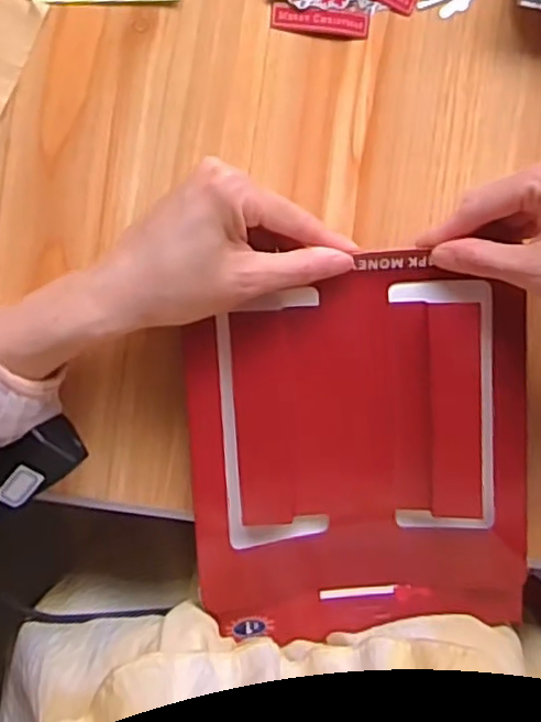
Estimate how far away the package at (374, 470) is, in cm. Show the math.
Endpoints: (359, 253), (359, 630)
True size: about 22.1 cm
Size in the image = 630 - 253 = 377 px
Focal length: about 700 px
Distance = focal length * true size / size in the image = 700 * 22.1 / 377 = 41.0 cm
